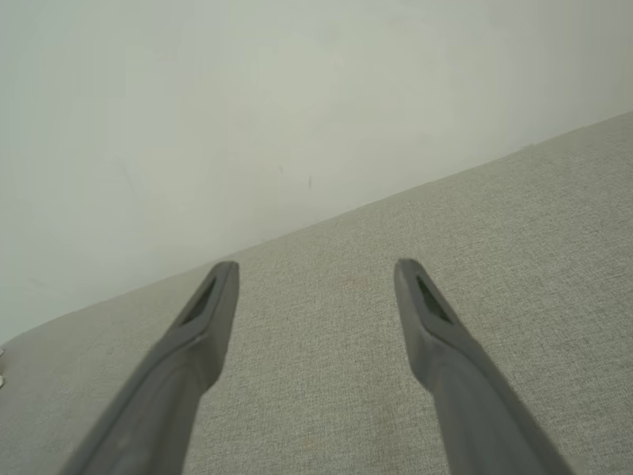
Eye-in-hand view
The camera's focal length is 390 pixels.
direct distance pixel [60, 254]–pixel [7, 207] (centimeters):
11.4
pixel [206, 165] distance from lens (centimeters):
61.8
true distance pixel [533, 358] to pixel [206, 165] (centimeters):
53.6
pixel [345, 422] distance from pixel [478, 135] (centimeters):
47.6
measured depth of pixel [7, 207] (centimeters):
69.0
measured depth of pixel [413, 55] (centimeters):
51.9
